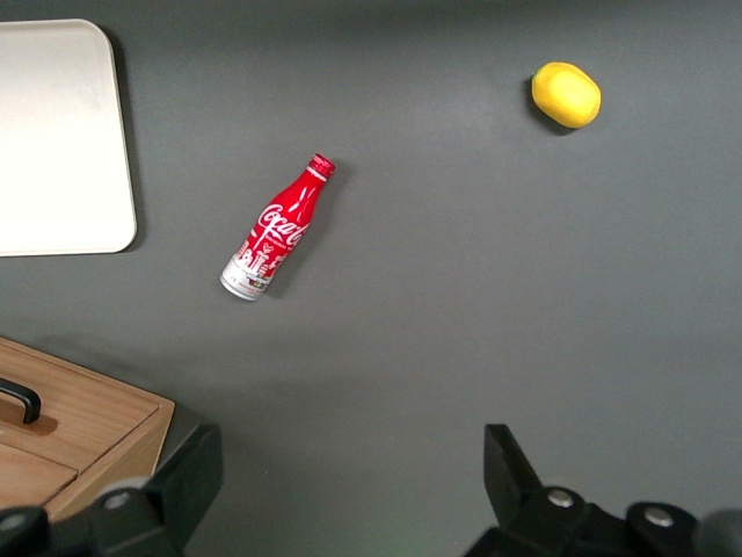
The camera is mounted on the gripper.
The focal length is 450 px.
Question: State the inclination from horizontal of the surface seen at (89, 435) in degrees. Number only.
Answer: 86

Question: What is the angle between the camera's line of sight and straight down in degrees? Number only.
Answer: 11

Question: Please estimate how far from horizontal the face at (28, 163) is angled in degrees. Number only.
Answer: 1

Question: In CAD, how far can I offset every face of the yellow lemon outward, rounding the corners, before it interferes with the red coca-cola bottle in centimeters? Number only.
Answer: 23.7

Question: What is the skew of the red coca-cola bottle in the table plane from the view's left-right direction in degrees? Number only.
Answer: 53

